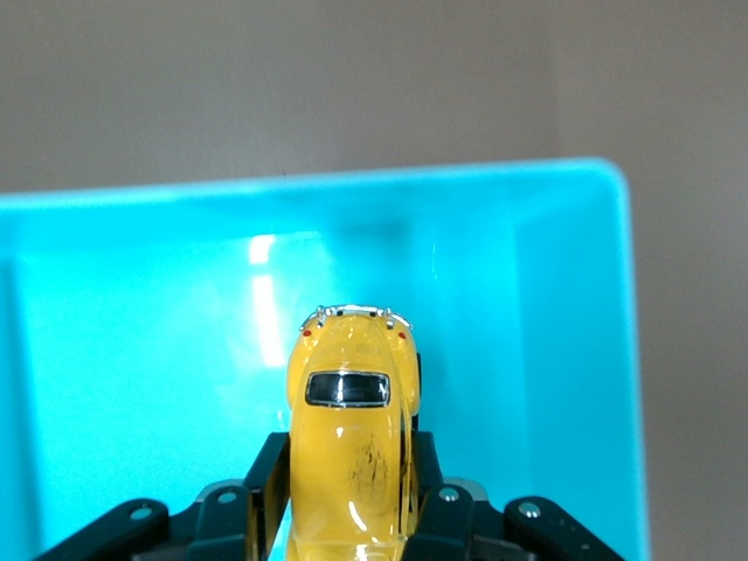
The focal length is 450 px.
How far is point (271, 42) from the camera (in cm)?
27.0
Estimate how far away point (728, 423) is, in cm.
28.6
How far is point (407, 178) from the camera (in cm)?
18.5
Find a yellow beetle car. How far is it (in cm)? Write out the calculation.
Pixel: (352, 385)
Edges: (290, 433), (410, 433)
Size in the image = 410 − 290 = 120 px
Physical size ≈ 3.6 cm
Depth = focal length × physical size ÷ size in the image = 450 × 3.6 ÷ 120 = 13.5 cm
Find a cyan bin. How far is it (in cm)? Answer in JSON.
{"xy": [157, 303], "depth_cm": 26.6}
